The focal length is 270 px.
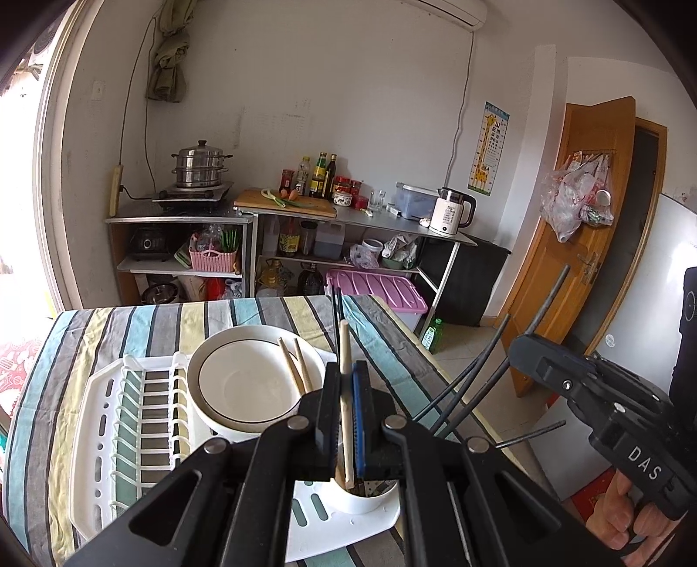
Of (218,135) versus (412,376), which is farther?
(218,135)

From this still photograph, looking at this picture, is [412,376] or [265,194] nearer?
[412,376]

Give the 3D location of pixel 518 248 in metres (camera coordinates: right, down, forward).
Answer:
(1.288, -0.381, 1.659)

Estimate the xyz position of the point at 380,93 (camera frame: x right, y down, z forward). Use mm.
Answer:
(204, -1177, 1185)

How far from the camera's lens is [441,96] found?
1221 millimetres

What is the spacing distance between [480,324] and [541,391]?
77.6cm

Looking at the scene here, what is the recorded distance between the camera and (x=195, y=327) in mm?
400

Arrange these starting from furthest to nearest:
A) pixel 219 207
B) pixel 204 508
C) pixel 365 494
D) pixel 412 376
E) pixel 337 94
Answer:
pixel 337 94, pixel 219 207, pixel 412 376, pixel 365 494, pixel 204 508

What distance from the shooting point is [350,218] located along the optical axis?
115.2 centimetres

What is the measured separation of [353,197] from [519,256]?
52.24 inches

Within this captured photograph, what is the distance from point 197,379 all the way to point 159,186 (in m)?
1.49

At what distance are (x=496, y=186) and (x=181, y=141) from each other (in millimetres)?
2084

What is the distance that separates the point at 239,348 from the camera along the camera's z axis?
298mm

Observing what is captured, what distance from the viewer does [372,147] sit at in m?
1.35

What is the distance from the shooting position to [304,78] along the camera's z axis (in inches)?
42.33

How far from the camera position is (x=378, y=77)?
44.45 inches

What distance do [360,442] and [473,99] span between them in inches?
77.80

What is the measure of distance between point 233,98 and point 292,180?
611 millimetres

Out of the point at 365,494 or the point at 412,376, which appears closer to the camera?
the point at 365,494

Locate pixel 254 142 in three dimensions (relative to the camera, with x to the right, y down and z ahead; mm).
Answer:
(-486, -853, 1215)

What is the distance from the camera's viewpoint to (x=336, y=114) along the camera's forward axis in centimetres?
122.1

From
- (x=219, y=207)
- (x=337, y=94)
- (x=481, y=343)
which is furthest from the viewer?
(x=481, y=343)

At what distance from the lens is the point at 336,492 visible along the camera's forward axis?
0.638 feet
